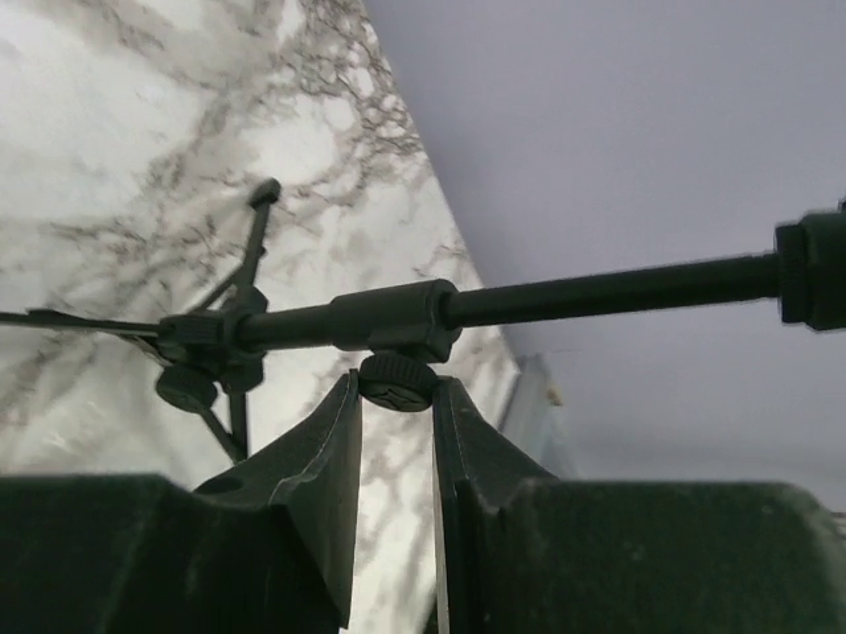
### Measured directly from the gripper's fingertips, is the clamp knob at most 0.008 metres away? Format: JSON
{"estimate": false}

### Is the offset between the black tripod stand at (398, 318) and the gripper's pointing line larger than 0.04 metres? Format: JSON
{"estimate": false}

